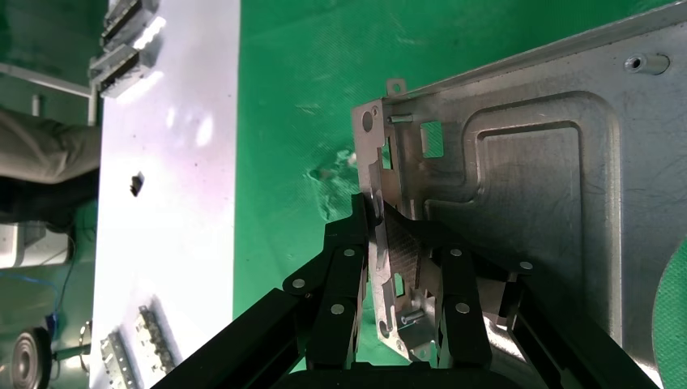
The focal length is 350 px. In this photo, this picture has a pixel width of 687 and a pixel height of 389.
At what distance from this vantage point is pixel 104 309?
0.587 m

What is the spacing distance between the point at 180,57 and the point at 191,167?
16.0 cm

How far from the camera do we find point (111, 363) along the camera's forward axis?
21.61 inches

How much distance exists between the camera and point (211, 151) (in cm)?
43.3

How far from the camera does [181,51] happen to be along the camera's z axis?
1.588 ft

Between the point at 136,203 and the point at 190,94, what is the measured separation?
0.198 m

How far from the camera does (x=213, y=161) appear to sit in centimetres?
42.9

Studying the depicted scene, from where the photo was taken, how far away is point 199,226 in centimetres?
44.1

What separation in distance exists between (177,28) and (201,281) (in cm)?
35.4

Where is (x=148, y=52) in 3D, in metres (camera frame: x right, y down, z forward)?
(-0.299, -0.224, 0.533)

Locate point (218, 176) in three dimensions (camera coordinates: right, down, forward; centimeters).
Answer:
(-15.2, -2.7, 42.4)

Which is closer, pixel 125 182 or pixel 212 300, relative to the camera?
pixel 212 300

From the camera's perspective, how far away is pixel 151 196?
510mm

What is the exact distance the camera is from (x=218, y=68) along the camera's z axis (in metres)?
0.437

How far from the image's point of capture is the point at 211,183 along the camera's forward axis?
430mm

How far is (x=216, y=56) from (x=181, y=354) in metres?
0.390

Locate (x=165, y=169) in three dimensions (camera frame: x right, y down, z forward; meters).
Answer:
(-0.250, -0.041, 0.491)

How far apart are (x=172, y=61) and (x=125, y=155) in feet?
0.587

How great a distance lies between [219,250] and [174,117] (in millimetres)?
205
